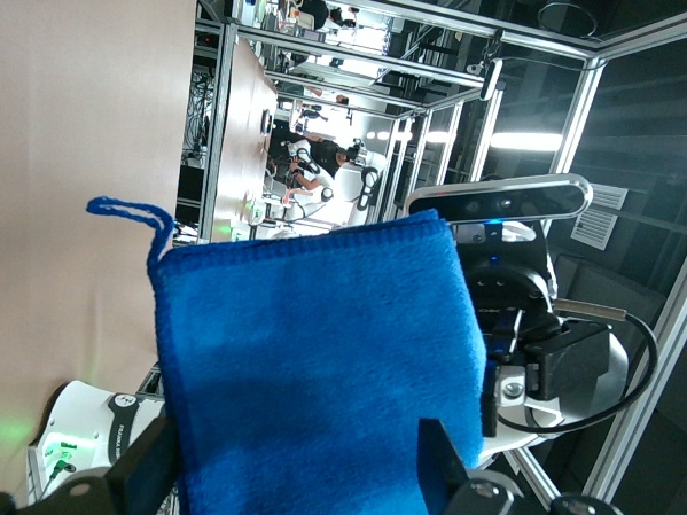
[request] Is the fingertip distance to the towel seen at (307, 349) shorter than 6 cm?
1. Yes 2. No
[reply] 1
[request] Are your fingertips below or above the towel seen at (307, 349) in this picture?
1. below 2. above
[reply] 1
